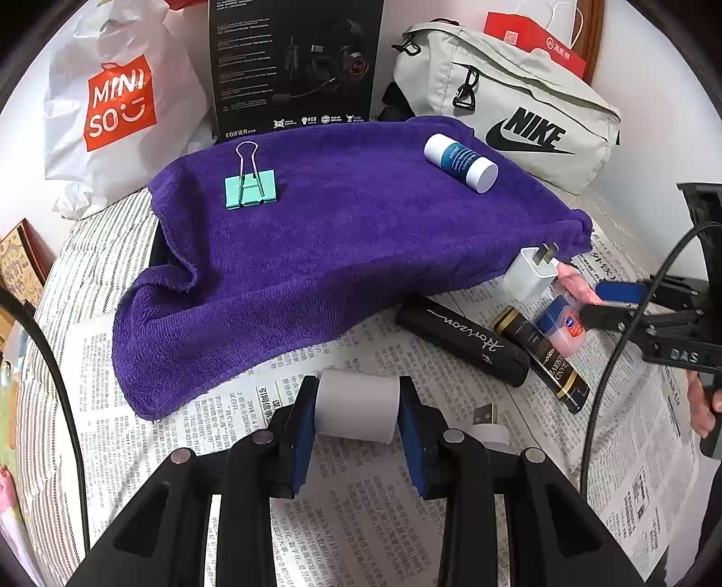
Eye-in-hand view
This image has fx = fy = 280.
Input: A vertical partition drawn in the image halfway between the newspaper @ <361, 518> and the mint binder clip @ <252, 192> splits the picture in two. Which part holds the mint binder clip @ <252, 192>: left or right?
Output: left
Input: Looking from the camera, should the label 'the newspaper @ <361, 518> is on the left of the small blue-lidded jar @ <561, 323>' be rejected?
Output: no
Input: If the white plug adapter @ <529, 272> is nudged a bit to the right in the camera view, does the horizontal gap between it and the white cylinder @ <357, 407> shrink?
Output: no
Input: In a camera coordinate system whose z axis points into the scene, would the mint binder clip @ <252, 192> sit at a lower z than the dark gold-banded tube @ <540, 359>?
Output: no
Input: Suppose the picture is rotated 270 degrees clockwise. Is the dark gold-banded tube @ <540, 359> then in the top or bottom half?
Output: top
